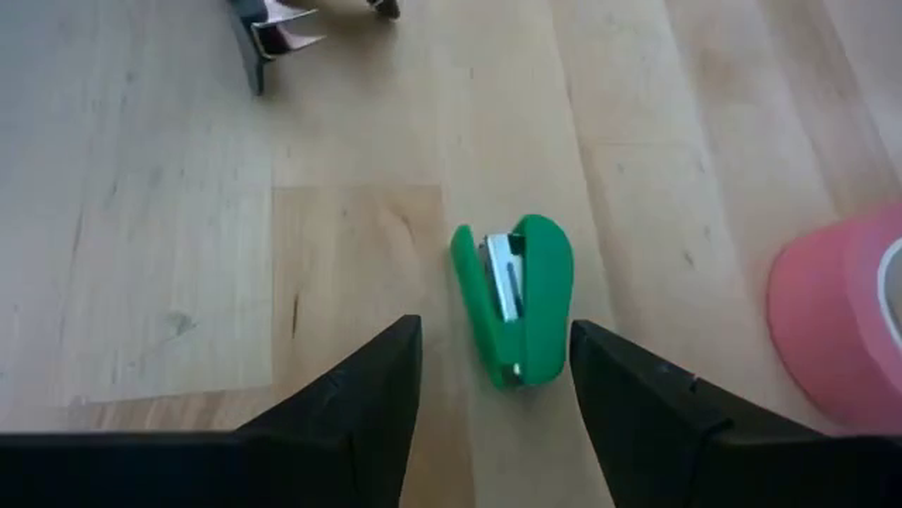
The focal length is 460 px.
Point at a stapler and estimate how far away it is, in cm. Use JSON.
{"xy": [515, 274], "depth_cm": 10.8}
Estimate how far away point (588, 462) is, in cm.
11.4
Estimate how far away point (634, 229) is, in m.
0.136
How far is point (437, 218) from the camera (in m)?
0.124
